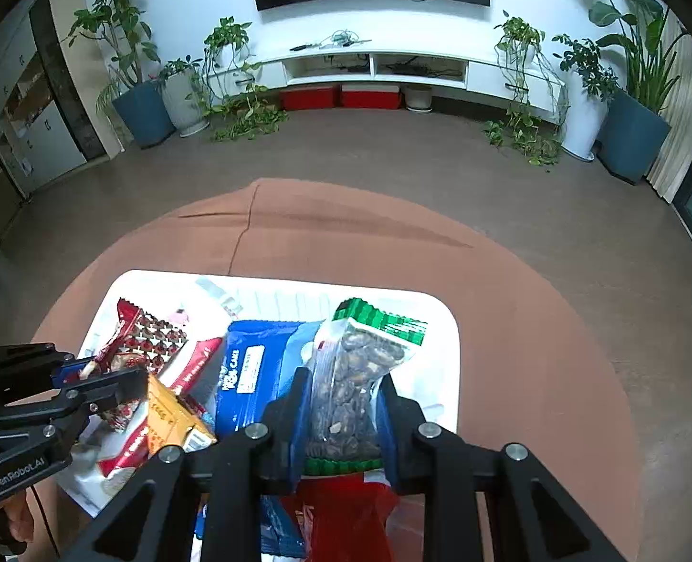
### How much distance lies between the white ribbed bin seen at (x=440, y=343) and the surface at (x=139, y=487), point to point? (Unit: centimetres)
14.9

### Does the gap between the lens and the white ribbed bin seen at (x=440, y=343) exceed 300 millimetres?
no

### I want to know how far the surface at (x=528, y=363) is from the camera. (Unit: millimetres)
150

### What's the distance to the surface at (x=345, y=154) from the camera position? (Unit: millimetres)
1198

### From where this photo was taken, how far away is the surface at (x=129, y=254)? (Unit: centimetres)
25.7

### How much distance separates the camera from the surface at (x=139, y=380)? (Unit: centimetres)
11.4

